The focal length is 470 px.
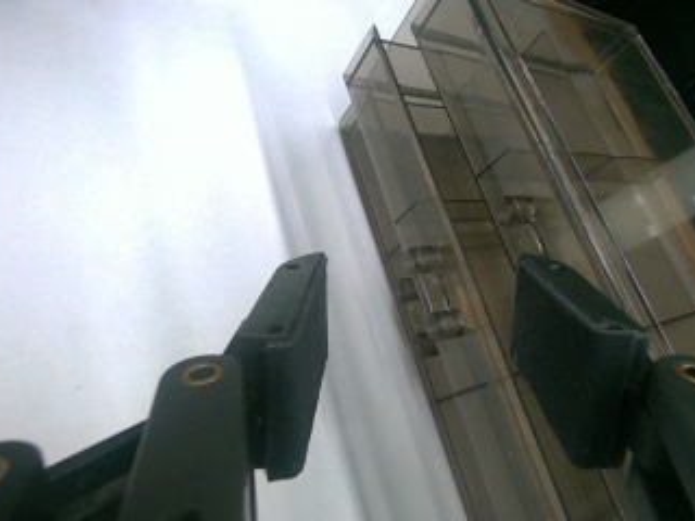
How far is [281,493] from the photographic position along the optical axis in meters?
0.168

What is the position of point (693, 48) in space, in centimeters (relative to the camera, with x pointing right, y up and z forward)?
(102.8, 62.9, 133.9)

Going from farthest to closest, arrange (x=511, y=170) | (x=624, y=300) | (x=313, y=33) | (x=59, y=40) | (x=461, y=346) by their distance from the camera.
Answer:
(x=313, y=33)
(x=59, y=40)
(x=461, y=346)
(x=511, y=170)
(x=624, y=300)

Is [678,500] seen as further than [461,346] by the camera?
No

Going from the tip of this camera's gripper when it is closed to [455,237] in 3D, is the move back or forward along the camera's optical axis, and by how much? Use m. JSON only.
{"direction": "forward", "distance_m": 0.068}

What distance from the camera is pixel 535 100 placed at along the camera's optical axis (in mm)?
156

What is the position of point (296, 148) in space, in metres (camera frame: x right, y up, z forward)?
(-0.025, 0.057, 0.240)

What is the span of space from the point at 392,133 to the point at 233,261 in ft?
0.292

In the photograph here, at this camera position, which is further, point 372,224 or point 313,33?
point 313,33

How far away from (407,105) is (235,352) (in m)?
0.161

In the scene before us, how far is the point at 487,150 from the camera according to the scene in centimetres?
17.0

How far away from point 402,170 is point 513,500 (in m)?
0.135

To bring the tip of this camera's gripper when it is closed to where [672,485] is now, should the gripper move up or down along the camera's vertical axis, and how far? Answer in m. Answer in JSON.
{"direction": "down", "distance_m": 0.024}

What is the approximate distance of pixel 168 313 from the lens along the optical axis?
0.586 feet

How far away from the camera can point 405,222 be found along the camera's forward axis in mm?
204

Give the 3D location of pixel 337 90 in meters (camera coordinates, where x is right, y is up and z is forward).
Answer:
(-0.005, 0.099, 0.273)

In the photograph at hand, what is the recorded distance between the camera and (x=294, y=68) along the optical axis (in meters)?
0.265

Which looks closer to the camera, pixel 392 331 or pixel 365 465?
pixel 365 465

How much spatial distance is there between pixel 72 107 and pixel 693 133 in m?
0.281

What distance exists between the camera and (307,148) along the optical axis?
243 mm

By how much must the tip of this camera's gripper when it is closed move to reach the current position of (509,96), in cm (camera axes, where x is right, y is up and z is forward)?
(4.1, 6.3, 4.8)

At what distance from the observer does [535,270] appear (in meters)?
0.089

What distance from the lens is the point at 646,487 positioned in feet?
0.210

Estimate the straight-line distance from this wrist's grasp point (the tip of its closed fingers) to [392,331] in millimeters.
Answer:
109

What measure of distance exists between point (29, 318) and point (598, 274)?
0.179 m

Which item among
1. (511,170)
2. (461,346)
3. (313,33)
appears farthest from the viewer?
(313,33)

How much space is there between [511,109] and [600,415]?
0.118 meters
